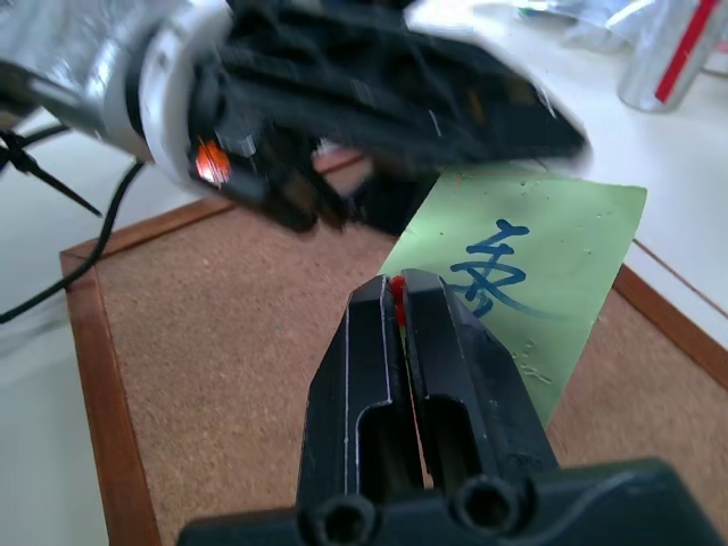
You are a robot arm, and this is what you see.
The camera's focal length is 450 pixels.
[INFO] the green note near column 534, row 269 ↔ pixel column 428, row 283 distance: 28 millimeters
[INFO] the red pushpin near column 397, row 291 depth: 104 millimeters
[INFO] camera range to pixel column 687, row 429: 211 millimeters
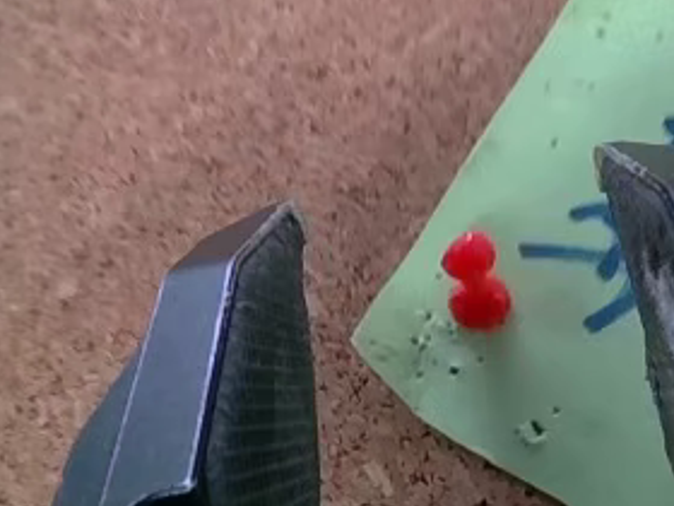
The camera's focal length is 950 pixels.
[INFO] the red pushpin near column 473, row 283 ↔ pixel column 265, row 109 distance: 47 millimeters
[INFO] the red pushpin near column 473, row 283 depth: 121 millimeters
[INFO] camera range to pixel column 265, row 242: 108 millimeters
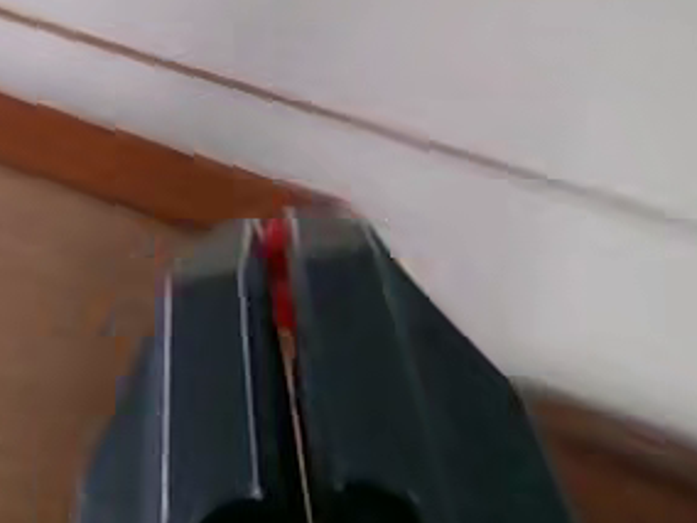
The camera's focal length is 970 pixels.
[INFO] pixel column 322, row 475 ↔ pixel column 482, row 403 distance: 13 millimeters
[INFO] pixel column 325, row 462 depth: 66 millimeters
[INFO] camera range to pixel column 322, row 475: 65 millimeters
